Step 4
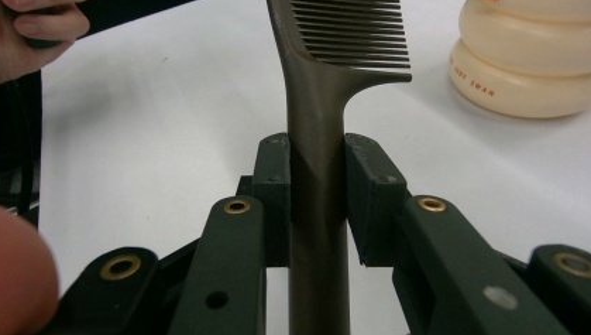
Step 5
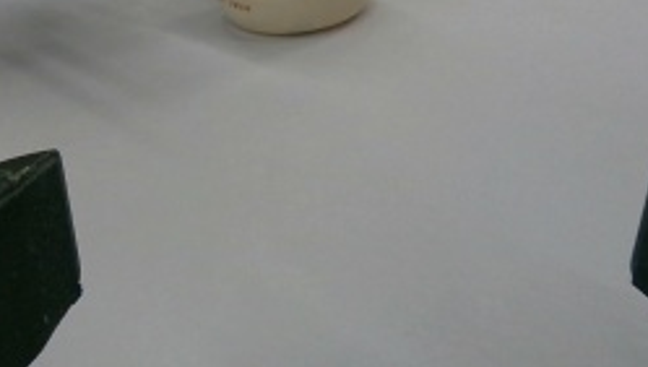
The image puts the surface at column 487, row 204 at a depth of 8.3 inches.
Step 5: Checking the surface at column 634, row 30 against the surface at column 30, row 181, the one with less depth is the surface at column 30, row 181.
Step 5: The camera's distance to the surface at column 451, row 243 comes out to 7.7 inches.
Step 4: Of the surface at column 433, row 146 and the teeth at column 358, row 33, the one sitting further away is the surface at column 433, row 146.
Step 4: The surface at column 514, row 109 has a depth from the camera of 8.0 inches.
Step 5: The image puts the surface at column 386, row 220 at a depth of 8.2 inches.
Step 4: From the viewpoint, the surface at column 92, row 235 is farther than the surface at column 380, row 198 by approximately 4.8 inches.
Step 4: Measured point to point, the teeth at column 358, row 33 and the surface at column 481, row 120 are 6.5 inches apart.
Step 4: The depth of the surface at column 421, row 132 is 8.5 inches.
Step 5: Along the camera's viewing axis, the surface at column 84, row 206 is 8.9 inches out.
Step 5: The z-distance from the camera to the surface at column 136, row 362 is 6.5 inches.
